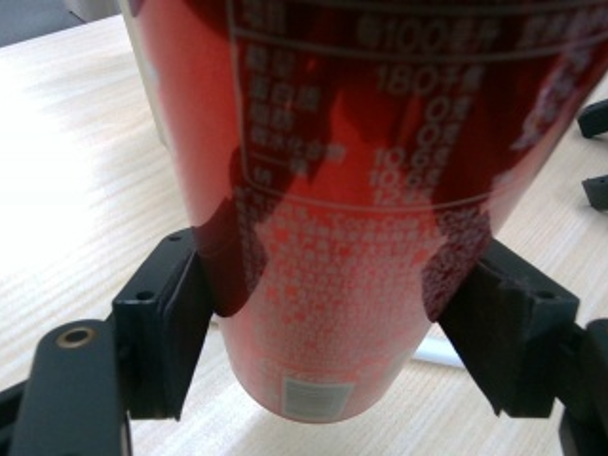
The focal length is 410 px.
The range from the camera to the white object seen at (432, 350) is twenty-one centimetres.
